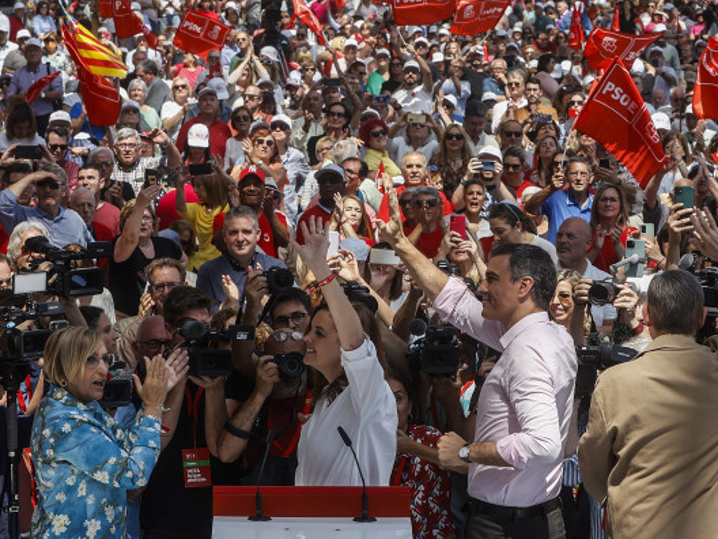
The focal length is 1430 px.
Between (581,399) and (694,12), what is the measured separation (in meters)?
23.2

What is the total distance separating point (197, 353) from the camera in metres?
5.65

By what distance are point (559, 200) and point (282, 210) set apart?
2.14 meters

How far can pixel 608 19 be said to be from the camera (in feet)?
90.9

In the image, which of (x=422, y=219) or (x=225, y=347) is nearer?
(x=225, y=347)

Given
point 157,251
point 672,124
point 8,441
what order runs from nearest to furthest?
1. point 8,441
2. point 157,251
3. point 672,124

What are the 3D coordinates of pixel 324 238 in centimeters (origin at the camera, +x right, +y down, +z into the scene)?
(-13, -11, 538)

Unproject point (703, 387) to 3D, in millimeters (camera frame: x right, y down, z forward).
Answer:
(1240, 423, 5155)

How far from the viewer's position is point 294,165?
12.8 m

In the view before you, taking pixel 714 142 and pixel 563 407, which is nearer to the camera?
pixel 563 407

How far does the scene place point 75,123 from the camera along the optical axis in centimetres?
1474

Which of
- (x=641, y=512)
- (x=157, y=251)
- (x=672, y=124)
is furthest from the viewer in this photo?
(x=672, y=124)

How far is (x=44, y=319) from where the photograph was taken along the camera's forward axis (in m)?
6.32

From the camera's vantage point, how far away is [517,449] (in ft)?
16.9

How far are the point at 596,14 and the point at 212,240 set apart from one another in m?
19.5

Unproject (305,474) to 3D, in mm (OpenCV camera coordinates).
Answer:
(-206, 783, 5484)

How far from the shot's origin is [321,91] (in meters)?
15.2

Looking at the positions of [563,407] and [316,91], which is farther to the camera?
[316,91]

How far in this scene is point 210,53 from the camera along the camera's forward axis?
58.2ft

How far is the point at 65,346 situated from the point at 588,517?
2512mm

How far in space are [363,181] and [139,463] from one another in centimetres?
612

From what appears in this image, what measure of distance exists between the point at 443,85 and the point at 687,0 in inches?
513

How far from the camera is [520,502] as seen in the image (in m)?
5.46
